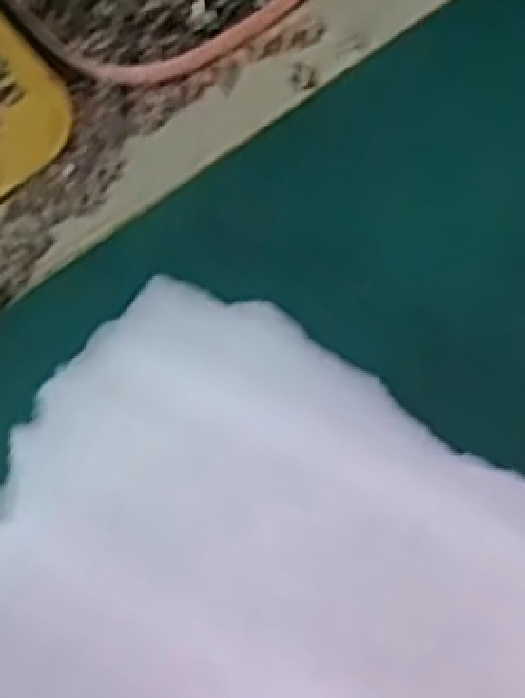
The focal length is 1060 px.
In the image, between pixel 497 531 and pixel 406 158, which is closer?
pixel 497 531

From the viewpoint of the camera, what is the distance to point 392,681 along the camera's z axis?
341 mm

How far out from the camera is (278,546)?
1.171 feet

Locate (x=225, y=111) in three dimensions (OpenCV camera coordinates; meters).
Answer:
(-0.015, -0.097, 0.436)

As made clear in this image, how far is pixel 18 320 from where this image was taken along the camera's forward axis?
0.40 meters

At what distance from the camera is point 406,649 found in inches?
13.56

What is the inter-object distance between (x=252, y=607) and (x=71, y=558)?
64 mm

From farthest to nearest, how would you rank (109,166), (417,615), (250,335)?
(109,166) → (250,335) → (417,615)

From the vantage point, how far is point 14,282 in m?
0.41

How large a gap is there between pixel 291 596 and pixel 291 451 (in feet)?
0.16

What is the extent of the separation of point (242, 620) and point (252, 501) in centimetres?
4.0

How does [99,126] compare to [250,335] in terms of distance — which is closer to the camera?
[250,335]

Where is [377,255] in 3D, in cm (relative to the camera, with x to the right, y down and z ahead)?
(4.4, -3.6, 40.8)

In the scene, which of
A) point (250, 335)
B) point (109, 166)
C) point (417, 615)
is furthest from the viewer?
point (109, 166)

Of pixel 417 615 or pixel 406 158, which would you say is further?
pixel 406 158

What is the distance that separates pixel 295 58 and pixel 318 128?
0.123 feet

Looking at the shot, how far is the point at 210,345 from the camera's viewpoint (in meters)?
0.38

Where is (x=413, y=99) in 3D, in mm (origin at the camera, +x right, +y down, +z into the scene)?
(60, -99, 424)

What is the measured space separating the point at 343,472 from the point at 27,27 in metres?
0.23

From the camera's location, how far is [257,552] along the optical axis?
357 mm

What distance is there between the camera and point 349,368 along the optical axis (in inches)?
14.76

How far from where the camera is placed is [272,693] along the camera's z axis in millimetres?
341

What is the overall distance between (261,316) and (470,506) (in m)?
0.10
